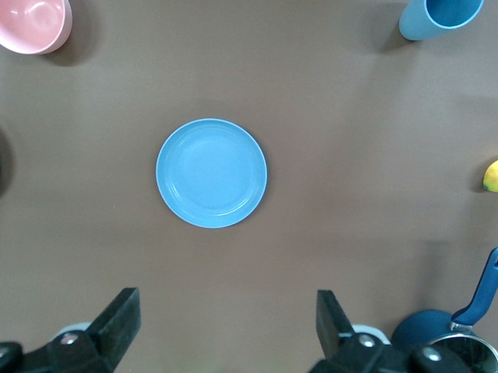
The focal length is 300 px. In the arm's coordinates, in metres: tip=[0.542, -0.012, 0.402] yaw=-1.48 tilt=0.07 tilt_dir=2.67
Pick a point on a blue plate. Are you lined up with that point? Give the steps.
Blue plate: pixel (212, 165)
Where the gripper would land: (251, 181)
Error right in the picture ≈ -0.071 m
Error up in the picture ≈ 0.032 m
Picture right, in the arm's axes = (cos(yaw), sin(yaw)) = (cos(-1.48), sin(-1.48)) = (0.091, -0.996)
Picture up, in the arm's axes = (-sin(yaw), cos(yaw)) = (0.996, 0.091)
Move = error right × picture right + error up × picture up = -0.071 × (0.091, -0.996) + 0.032 × (0.996, 0.091) = (0.025, 0.074) m
Goal = tip + move = (0.542, -0.012) + (0.025, 0.074) = (0.567, 0.062) m
Distance to move = √(0.025² + 0.074²) = 0.078 m
Lined up (within 0.02 m)? 0.078 ≥ 0.02, so no
